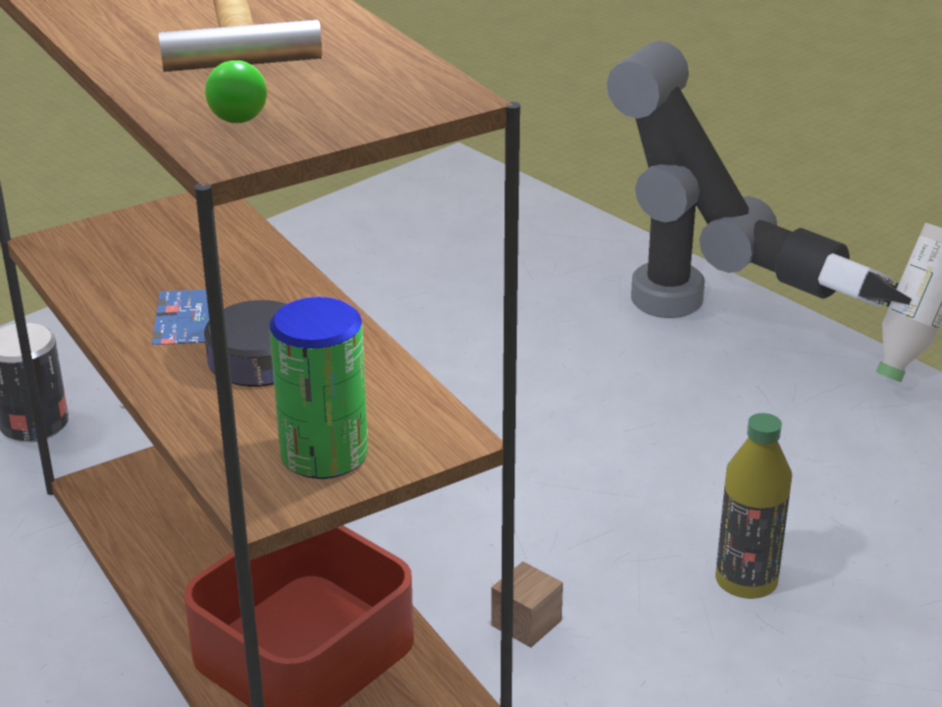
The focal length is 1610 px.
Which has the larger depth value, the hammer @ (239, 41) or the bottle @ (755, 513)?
bottle

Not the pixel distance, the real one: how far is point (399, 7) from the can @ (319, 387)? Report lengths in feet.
11.7

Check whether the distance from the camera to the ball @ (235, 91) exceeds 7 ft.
no

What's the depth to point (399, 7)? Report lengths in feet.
15.0

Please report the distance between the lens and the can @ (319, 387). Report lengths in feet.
3.7

